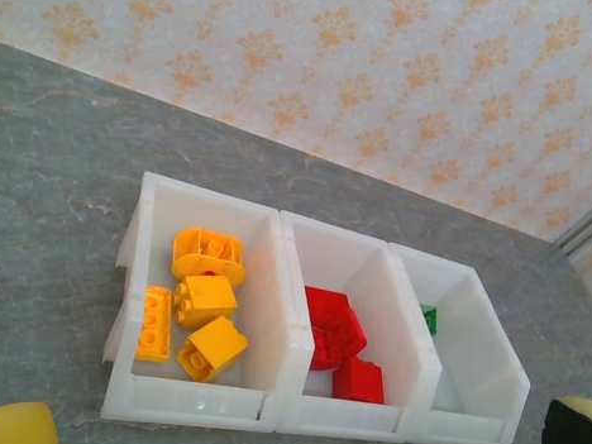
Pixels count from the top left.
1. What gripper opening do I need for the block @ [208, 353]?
1.9 inches
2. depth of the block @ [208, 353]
14.3 inches
